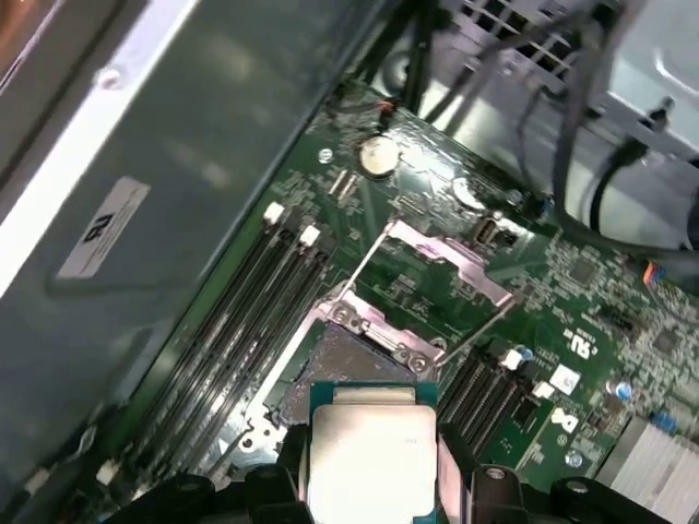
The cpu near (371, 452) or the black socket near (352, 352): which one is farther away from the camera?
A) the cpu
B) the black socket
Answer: B
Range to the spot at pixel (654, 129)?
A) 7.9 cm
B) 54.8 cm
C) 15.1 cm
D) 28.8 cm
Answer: C
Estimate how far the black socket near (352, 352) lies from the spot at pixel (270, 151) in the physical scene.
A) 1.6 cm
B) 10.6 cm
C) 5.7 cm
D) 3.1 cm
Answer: B
